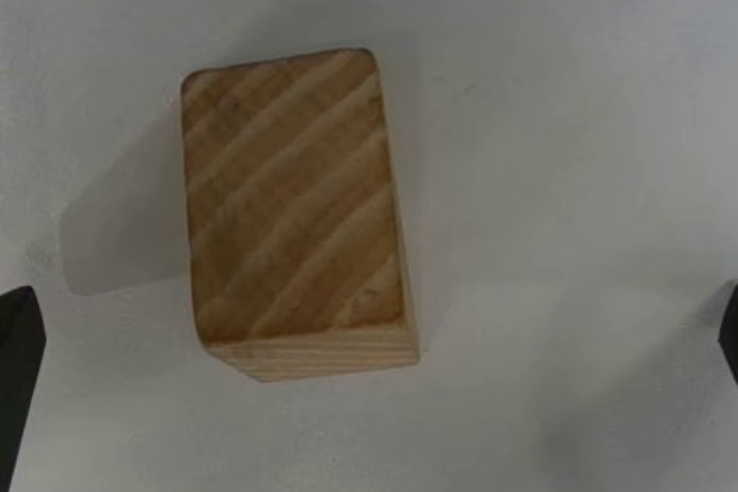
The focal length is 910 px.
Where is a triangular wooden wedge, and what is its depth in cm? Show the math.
Location: (297, 213)
Edges: (188, 234), (399, 203)
Span in pixels = sqrt((399 - 188)^2 + (234 - 203)^2) = 213 px
True span ≈ 2.5 cm
Depth = focal length * true span / span in pixels = 910 * 2.5 / 213 = 10.7 cm
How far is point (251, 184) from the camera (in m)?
0.107
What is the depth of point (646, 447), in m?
0.144
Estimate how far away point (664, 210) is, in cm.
12.0
